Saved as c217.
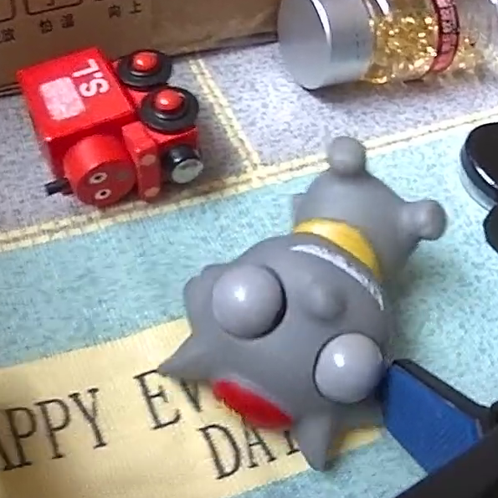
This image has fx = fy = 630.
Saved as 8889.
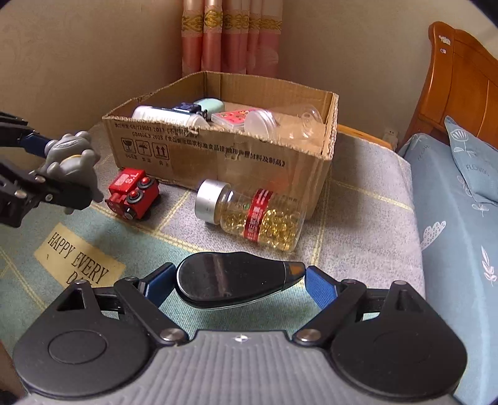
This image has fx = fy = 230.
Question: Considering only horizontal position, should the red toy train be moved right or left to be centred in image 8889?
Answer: Right

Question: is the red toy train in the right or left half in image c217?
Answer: Left

